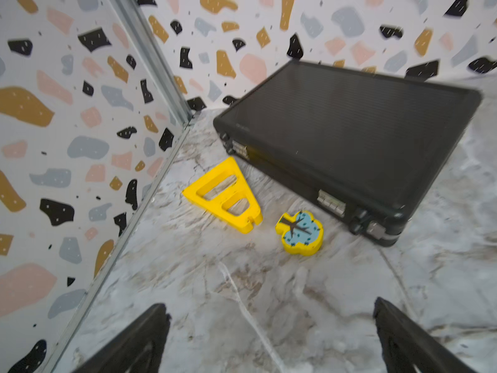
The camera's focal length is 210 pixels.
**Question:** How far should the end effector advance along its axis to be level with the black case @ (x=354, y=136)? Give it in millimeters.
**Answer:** around 186 millimeters

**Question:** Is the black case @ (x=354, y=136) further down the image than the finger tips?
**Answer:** no

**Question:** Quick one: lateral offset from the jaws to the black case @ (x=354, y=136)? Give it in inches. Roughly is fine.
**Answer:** right by 4 inches

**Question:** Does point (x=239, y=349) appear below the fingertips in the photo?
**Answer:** yes

